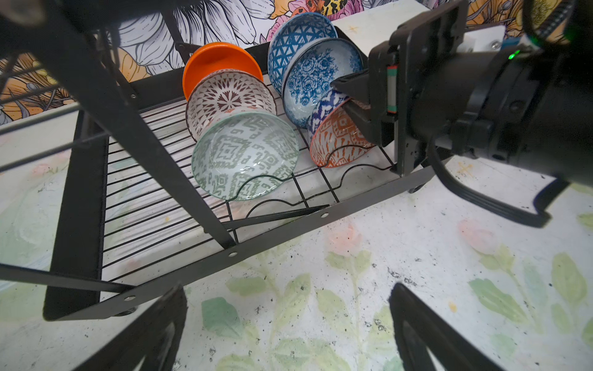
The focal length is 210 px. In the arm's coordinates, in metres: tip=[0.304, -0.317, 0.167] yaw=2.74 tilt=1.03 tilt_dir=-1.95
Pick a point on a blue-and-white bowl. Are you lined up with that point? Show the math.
Blue-and-white bowl: pixel (330, 58)
Where the gripper would land if lowered straight down: (294, 311)
Gap right in the image ~ 0.062 m
Gap up in the image ~ 0.282 m
Image right, in the arm's axes = (cos(yaw), sin(yaw)) = (cos(2.74), sin(2.74)) = (-0.920, 0.391)
Image up, in the arm's axes = (-sin(yaw), cos(yaw)) = (-0.391, -0.920)
Move = gap right * image right + gap up * image up = 0.062 * (-0.920, 0.391) + 0.282 * (-0.391, -0.920) = (-0.167, -0.235) m
Goal = tip + move = (0.304, -0.317) + (-0.167, -0.235) = (0.137, -0.552) m
Distance to move = sqrt((-0.167)**2 + (-0.235)**2) = 0.288 m
Lined up (within 0.02 m)? 0.288 >= 0.02, so no
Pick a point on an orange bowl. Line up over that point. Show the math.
Orange bowl: pixel (217, 56)
Where the gripper would land if lowered straight down: (294, 311)
Gap right in the image ~ -0.099 m
Gap up in the image ~ 0.292 m
Image right, in the arm's axes = (cos(yaw), sin(yaw)) = (cos(2.74), sin(2.74)) = (-0.920, 0.391)
Image up, in the arm's axes = (-sin(yaw), cos(yaw)) = (-0.391, -0.920)
Move = gap right * image right + gap up * image up = -0.099 * (-0.920, 0.391) + 0.292 * (-0.391, -0.920) = (-0.023, -0.307) m
Goal = tip + move = (0.304, -0.317) + (-0.023, -0.307) = (0.281, -0.624) m
Distance to move = sqrt((-0.023)**2 + (-0.307)**2) = 0.308 m
Already lined up (within 0.02 m)? 0.308 >= 0.02, so no
